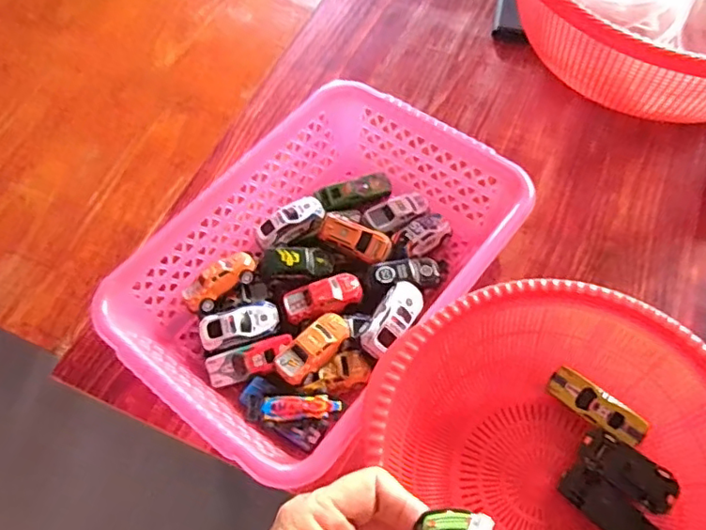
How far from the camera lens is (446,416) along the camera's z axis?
0.430 meters

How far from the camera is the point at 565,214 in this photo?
532 mm

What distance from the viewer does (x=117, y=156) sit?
596 millimetres

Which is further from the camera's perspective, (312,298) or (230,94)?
(230,94)

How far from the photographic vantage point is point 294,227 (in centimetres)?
50.4

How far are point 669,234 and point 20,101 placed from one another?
68.2 cm

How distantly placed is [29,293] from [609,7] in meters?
0.582

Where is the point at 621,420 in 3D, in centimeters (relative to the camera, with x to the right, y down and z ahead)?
(19.1, 11.0, 41.1)

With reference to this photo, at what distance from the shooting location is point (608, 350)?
16.48 inches

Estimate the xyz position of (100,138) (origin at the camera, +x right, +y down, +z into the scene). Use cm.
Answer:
(-26.5, -13.3, 60.8)

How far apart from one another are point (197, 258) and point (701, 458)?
39.4 cm

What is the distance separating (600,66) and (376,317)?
0.360 meters

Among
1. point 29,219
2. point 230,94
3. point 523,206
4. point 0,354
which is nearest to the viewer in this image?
point 523,206

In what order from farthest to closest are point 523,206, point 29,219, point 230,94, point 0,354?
point 0,354
point 230,94
point 29,219
point 523,206

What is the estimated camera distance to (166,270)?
0.464 meters

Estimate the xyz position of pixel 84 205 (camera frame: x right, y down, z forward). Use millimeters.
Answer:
(-261, -58, 564)

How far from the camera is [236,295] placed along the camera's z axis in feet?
1.572

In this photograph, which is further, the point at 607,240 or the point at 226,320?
the point at 607,240

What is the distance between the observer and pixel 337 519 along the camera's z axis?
10.33 inches

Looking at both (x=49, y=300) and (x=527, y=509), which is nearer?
(x=527, y=509)

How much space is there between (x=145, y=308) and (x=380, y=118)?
261 millimetres

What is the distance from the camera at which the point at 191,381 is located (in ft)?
1.373

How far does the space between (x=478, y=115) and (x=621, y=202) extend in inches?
6.55
